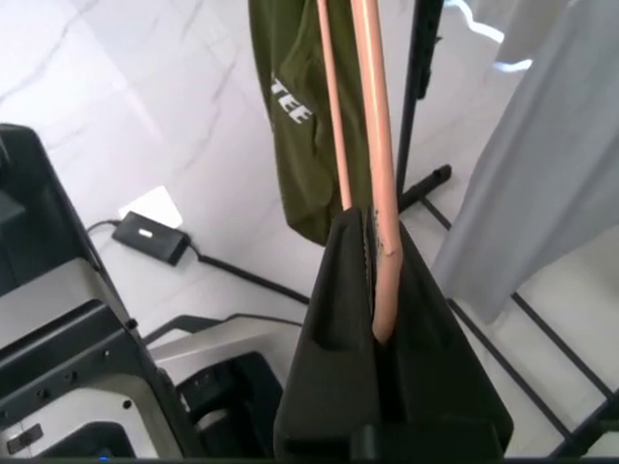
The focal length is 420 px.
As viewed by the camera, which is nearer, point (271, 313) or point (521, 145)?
point (521, 145)

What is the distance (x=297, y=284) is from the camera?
45.90 inches

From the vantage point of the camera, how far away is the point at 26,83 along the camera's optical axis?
63.01 inches

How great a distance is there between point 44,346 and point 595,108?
0.543 meters

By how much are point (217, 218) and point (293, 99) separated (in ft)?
2.828

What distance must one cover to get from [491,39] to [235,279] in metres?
1.225

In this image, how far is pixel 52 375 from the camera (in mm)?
390

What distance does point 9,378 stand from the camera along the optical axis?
381 millimetres

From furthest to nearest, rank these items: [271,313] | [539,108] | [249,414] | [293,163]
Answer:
[271,313] → [249,414] → [293,163] → [539,108]

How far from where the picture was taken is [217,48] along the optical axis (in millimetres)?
1594

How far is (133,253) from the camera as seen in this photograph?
1247 mm

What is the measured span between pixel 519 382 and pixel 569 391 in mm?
118

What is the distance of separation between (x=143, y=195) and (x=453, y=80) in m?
1.091

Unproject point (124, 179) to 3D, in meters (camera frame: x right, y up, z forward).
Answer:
(-0.591, 0.168, 1.368)

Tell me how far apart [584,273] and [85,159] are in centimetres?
155.8

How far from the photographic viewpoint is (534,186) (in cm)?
47.0

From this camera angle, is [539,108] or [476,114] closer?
[539,108]

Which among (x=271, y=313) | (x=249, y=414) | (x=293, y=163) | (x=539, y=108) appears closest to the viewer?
(x=539, y=108)

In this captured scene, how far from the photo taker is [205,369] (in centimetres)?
84.8

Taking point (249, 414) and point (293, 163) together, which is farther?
point (249, 414)

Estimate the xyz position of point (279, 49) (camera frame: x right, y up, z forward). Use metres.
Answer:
(-0.032, 0.194, 0.445)

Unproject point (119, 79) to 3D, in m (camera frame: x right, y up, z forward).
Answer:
(-0.700, 0.564, 1.572)

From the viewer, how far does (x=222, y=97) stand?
1.489m
